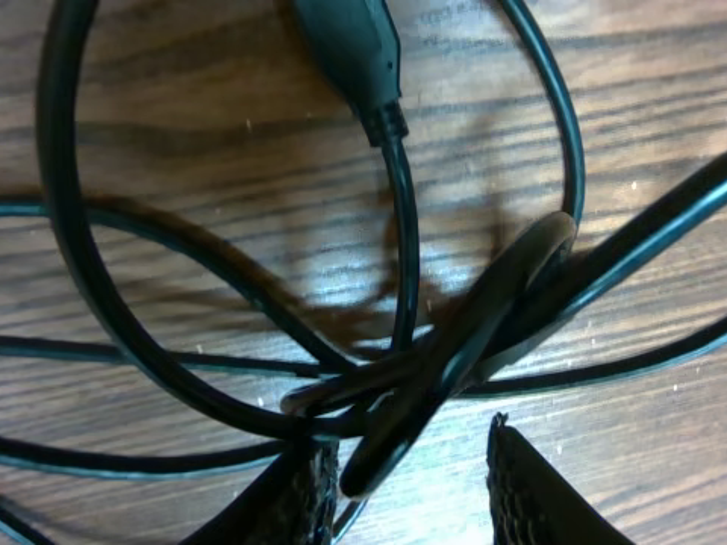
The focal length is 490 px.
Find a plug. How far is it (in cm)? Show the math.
Location: (349, 24)
Edges: (327, 77), (401, 50)
Apparent size = sqrt((401 - 327)^2 + (77 - 50)^2) = 79 px
Actual size: about 1.5 cm
Distance = focal length * actual size / apparent size = 490 * 1.5 / 79 = 9.3 cm
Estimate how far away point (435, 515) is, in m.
0.170
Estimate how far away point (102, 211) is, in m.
0.101
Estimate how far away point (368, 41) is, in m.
0.090
